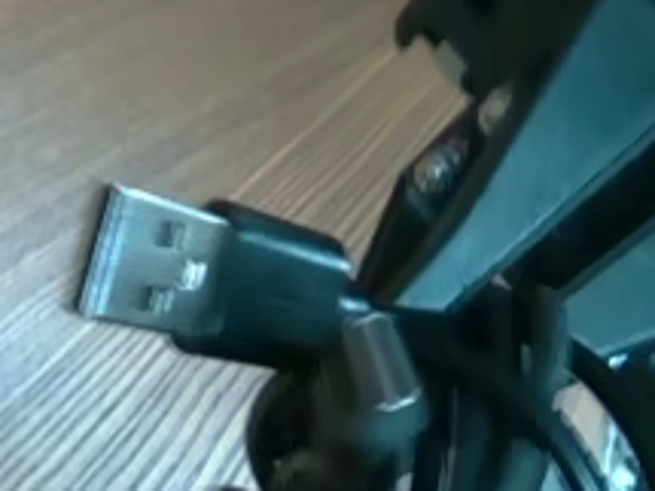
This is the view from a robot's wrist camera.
**I want to know how far point (574,340) is from the camera. Reply in plain English.**
It's about 13.6 centimeters away.

**I want to know how far point (74,401) is from the camera. Reply in plain English.**
It's roughly 35.9 centimeters from the lens.

**how far apart point (513,227) and point (74,401)
Reply in plain English.**
Roughly 26.0 centimeters in a straight line.

